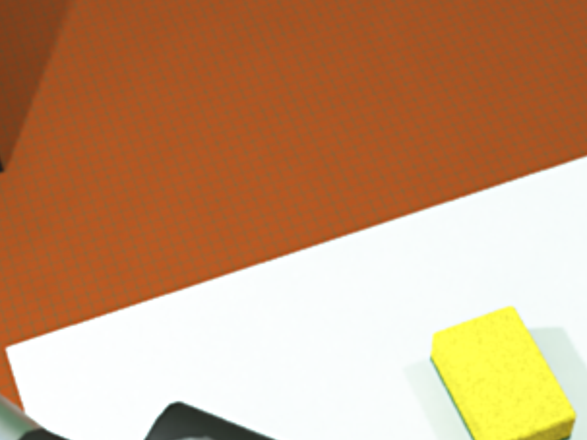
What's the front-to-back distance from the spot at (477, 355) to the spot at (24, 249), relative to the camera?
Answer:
The extra depth of the spot at (24, 249) over the spot at (477, 355) is 97.3 centimetres.
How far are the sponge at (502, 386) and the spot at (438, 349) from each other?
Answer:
The distance of the sponge at (502, 386) from the spot at (438, 349) is about 5.7 centimetres.
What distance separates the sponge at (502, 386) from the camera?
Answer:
Relative to the camera, the sponge at (502, 386) sits at a depth of 101.6 centimetres.
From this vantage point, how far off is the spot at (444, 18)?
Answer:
In camera coordinates, the spot at (444, 18) has a depth of 224.4 centimetres.
